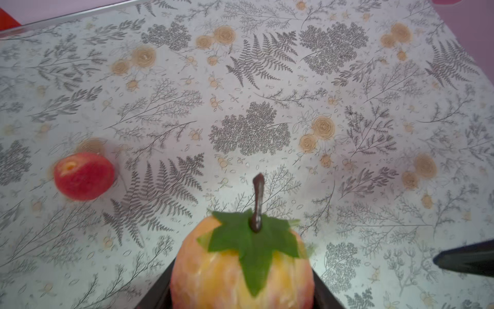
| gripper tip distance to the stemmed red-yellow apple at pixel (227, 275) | 35 mm |
